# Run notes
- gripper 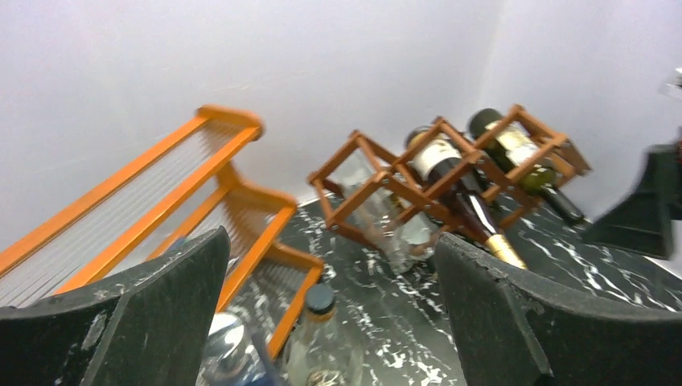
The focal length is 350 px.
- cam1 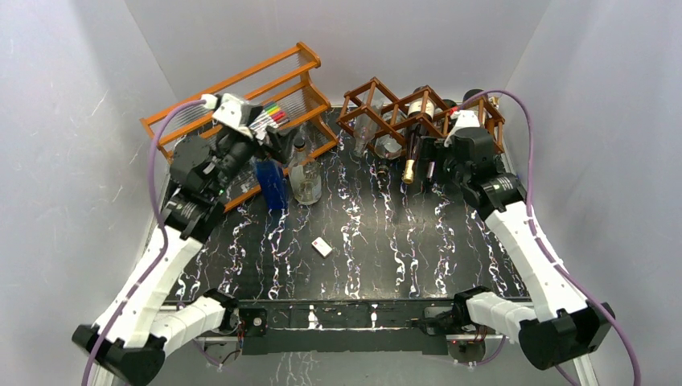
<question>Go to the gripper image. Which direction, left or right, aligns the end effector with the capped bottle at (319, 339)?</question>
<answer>left</answer>
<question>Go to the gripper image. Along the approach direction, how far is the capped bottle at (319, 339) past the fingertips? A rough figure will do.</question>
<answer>1 inch</answer>
